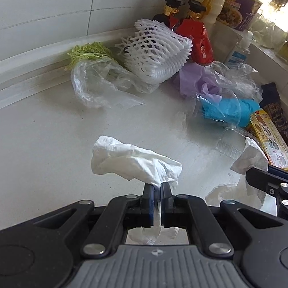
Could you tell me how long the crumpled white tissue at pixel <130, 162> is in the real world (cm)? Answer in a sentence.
Judging from the image, the crumpled white tissue at pixel <130, 162> is about 6.3 cm long.

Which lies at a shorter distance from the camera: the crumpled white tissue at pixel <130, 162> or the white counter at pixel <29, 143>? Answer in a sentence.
The crumpled white tissue at pixel <130, 162> and the white counter at pixel <29, 143> differ in depth, and the closer of them is the crumpled white tissue.

